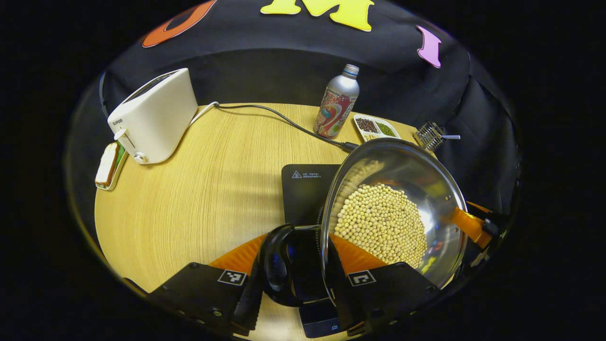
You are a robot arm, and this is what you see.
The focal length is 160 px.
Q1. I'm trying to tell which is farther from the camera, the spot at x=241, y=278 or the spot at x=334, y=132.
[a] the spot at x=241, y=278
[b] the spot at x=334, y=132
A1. b

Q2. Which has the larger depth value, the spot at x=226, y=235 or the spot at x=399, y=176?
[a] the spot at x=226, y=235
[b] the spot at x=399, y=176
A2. b

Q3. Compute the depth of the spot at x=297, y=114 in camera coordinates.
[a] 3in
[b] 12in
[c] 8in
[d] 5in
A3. b

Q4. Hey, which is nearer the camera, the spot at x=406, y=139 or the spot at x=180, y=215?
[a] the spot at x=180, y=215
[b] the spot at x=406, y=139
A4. a

